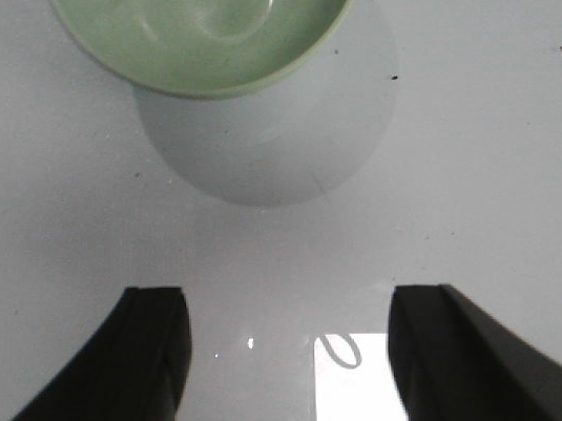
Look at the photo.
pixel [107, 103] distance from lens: 27 centimetres
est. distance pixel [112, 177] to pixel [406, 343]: 20 centimetres
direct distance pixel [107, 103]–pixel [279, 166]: 9 centimetres
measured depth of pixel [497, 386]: 8 centimetres
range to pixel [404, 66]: 27 centimetres
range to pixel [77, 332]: 26 centimetres
